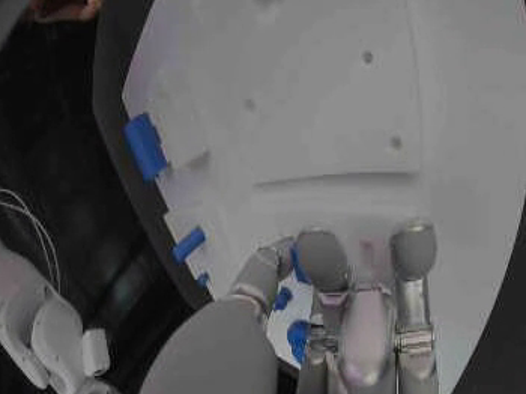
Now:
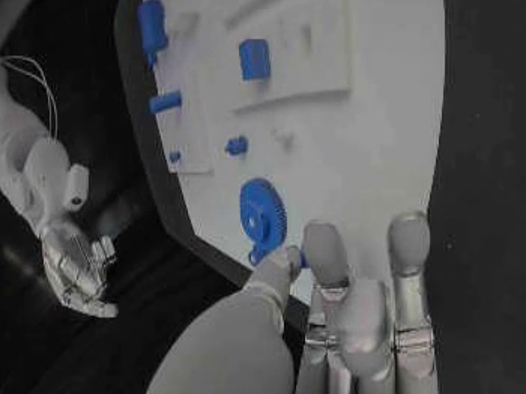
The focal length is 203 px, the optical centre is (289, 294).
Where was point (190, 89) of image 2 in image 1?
[212, 228]
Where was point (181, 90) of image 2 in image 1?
[201, 227]
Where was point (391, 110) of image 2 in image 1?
[446, 317]
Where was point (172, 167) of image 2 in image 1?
[197, 278]
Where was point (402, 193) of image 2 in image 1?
[445, 363]
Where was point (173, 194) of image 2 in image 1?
[196, 285]
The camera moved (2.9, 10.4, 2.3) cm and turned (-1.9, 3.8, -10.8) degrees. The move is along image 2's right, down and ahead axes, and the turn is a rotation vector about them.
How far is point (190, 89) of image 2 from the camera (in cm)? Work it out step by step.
Match in image 1: (212, 228)
Lens distortion: too large to triangulate
Depth ~ 16.3 cm
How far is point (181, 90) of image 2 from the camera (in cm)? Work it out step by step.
Match in image 1: (201, 227)
Lens distortion: too large to triangulate
Depth ~ 17.1 cm
